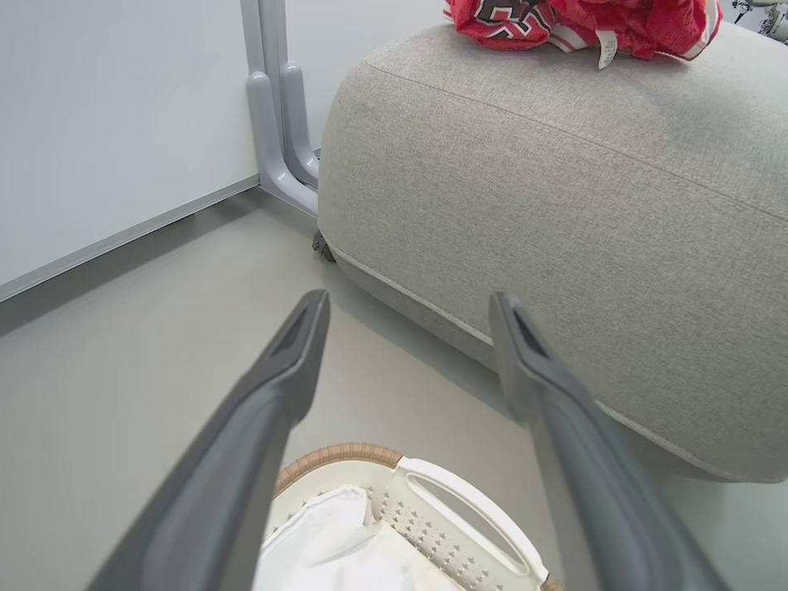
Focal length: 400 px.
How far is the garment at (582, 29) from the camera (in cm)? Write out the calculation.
Real span ≈ 22.8 cm
Endpoints: (457, 29), (716, 29)
Span in the image = 716 - 457 = 259 px
Distance = focal length × real span / span in the image = 400 × 22.8 / 259 = 35.2 cm
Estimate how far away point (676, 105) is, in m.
0.327
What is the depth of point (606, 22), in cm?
34.4
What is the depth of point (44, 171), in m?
0.462
